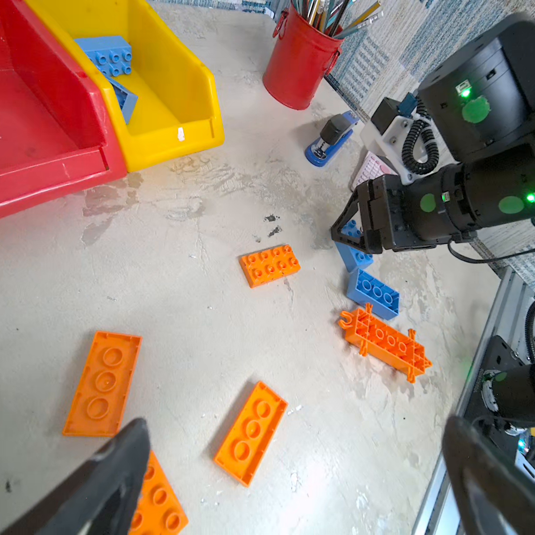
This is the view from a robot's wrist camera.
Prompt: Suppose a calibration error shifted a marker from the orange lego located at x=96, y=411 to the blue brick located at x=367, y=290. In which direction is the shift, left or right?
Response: Right.

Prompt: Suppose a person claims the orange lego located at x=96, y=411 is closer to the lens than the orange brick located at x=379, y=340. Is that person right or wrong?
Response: Right.

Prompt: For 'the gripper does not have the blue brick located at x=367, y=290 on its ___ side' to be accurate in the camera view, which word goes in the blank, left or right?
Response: Left.

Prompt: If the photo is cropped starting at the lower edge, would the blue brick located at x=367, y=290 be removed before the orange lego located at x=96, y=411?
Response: No.

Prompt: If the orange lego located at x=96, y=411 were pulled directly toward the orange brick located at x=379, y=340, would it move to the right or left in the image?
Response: Right.

